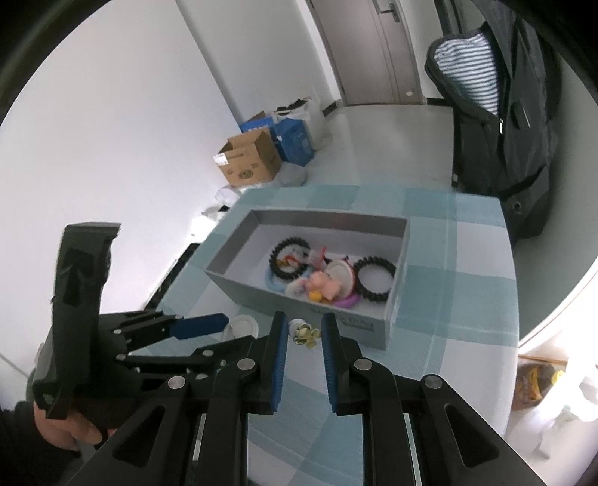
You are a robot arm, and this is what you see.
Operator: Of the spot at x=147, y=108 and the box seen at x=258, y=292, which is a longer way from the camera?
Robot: The spot at x=147, y=108.
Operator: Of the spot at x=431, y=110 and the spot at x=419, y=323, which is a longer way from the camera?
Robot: The spot at x=431, y=110.
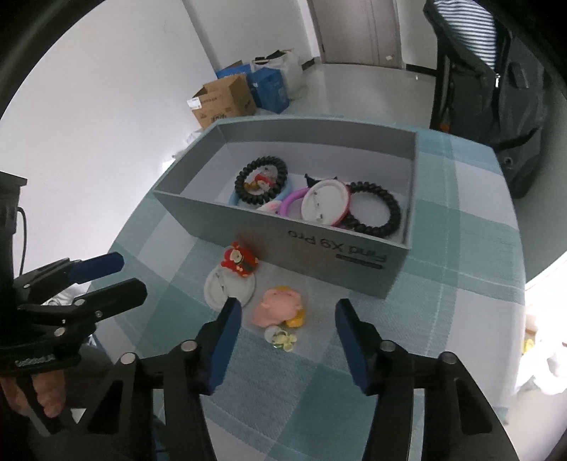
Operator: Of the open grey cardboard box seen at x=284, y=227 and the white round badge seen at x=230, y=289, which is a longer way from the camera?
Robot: The white round badge.
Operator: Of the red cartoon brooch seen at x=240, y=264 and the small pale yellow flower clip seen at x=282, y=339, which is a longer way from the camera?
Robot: The red cartoon brooch.
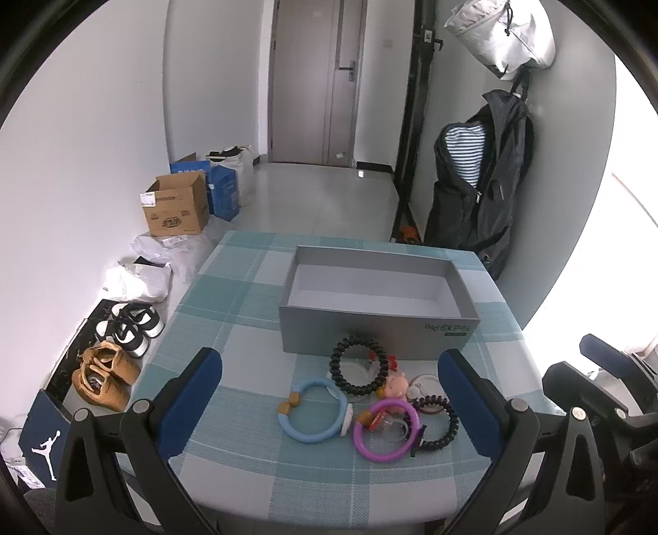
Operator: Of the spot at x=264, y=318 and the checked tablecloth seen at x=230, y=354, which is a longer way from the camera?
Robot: The spot at x=264, y=318.
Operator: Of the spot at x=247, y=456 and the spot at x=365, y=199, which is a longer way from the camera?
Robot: The spot at x=365, y=199.
